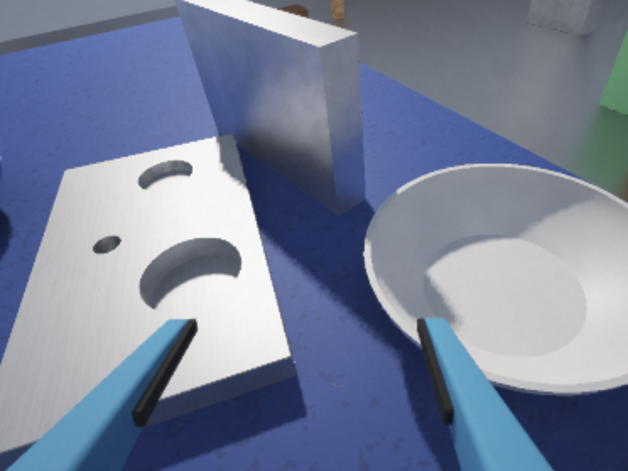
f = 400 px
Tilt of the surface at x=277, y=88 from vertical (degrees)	0 degrees
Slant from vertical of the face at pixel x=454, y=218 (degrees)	53 degrees
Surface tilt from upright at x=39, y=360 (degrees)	90 degrees
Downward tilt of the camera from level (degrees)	42 degrees
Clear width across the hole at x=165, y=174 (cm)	4 centimeters
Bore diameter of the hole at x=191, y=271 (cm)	5 centimeters
